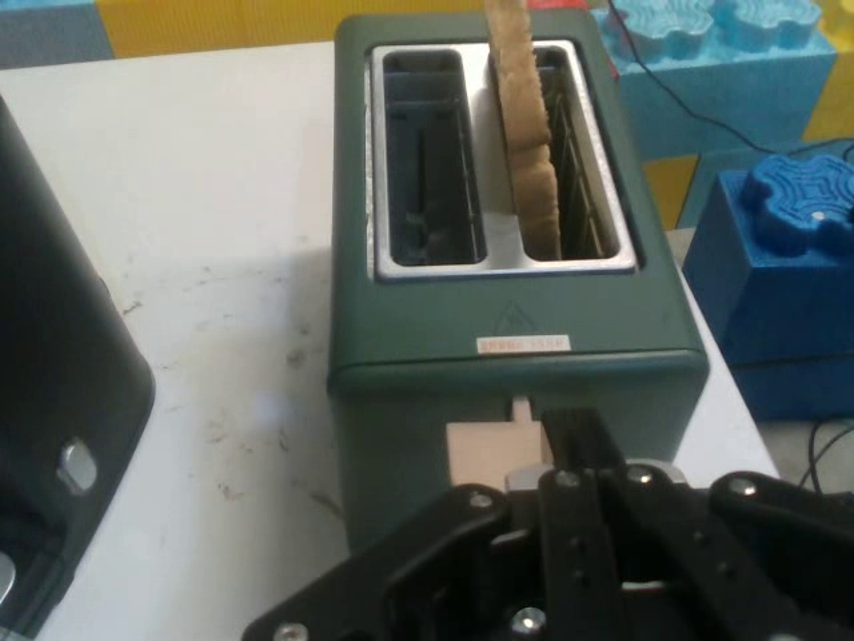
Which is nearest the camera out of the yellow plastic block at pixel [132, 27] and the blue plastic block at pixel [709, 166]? The yellow plastic block is in front.
